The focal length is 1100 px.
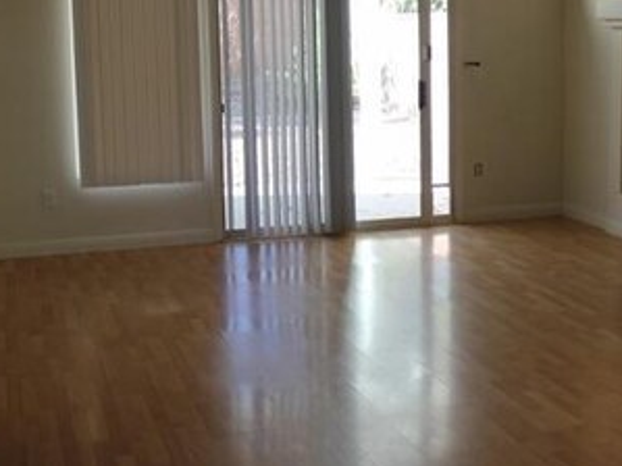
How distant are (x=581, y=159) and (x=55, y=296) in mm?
3936

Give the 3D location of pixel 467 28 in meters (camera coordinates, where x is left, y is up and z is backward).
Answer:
(-1.12, 1.47, -7.81)

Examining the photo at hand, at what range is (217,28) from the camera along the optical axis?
727 centimetres

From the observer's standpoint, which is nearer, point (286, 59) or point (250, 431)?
point (250, 431)

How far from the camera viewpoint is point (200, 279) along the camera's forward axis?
6416 millimetres

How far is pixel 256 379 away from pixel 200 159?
3038mm

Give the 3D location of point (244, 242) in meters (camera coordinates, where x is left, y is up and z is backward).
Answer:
(0.45, -0.06, -7.43)

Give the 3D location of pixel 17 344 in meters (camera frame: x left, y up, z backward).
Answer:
(1.38, -0.52, -5.19)

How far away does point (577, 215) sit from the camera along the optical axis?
804 centimetres

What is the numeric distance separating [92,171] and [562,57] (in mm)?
3519

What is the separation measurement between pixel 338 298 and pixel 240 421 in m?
1.86

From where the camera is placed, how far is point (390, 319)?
17.9 ft

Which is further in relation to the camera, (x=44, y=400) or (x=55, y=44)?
(x=55, y=44)

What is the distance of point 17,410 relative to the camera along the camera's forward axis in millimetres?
4257

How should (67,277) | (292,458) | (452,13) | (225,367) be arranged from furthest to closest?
(452,13)
(67,277)
(225,367)
(292,458)

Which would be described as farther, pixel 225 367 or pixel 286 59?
pixel 286 59

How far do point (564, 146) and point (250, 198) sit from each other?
7.98 ft

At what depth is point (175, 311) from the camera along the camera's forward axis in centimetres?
572

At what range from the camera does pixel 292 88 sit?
7398mm

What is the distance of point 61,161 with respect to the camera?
7.18 m

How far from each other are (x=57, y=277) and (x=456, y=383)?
2.98m

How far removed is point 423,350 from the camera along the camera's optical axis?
4945 millimetres

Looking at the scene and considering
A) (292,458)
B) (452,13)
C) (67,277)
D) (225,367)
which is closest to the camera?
(292,458)
